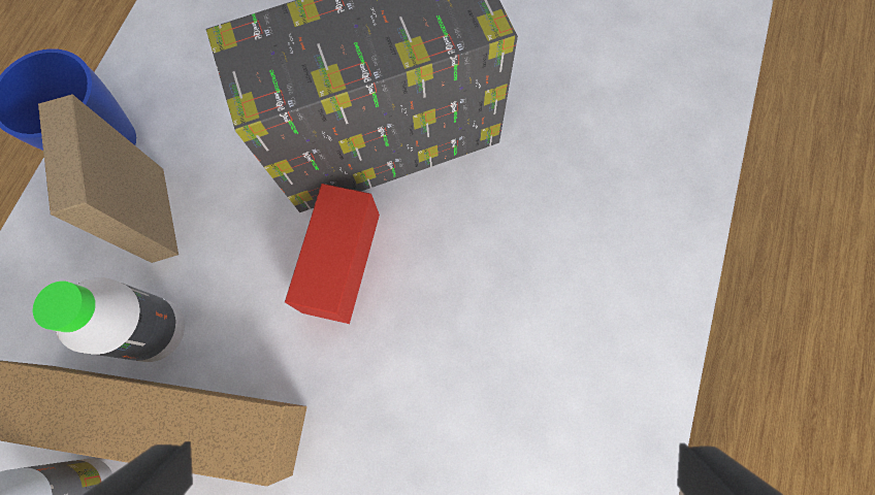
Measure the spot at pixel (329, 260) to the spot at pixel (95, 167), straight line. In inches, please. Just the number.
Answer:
7
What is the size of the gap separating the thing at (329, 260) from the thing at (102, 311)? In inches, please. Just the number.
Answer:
4
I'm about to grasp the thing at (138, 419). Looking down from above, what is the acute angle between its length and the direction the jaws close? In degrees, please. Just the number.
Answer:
8
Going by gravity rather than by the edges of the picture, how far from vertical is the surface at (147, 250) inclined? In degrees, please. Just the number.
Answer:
0
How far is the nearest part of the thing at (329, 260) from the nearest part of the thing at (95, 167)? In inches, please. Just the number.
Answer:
5
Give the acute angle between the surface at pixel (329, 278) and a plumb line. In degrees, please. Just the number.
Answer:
90
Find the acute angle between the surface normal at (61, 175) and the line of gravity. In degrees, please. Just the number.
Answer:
0
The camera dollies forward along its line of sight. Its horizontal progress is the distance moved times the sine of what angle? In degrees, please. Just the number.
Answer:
17
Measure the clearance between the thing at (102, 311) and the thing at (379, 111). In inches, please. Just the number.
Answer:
5
